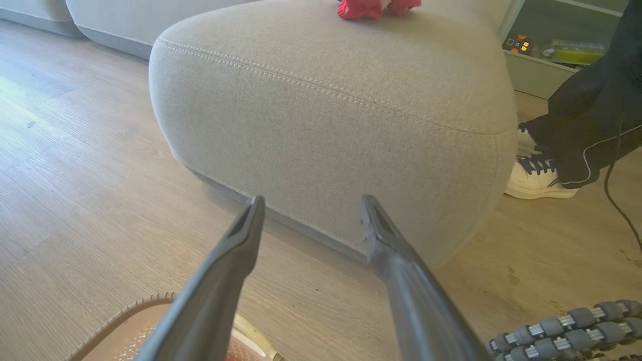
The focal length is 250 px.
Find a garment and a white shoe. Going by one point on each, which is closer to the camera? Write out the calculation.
Garment: pixel (572, 124), depth ~ 58.9 cm
White shoe: pixel (533, 182), depth ~ 66.1 cm
Comparison: 58.9 < 66.1
Closer to the camera: garment
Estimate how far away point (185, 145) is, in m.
0.434
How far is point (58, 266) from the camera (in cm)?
41.5
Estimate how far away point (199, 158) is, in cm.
44.1
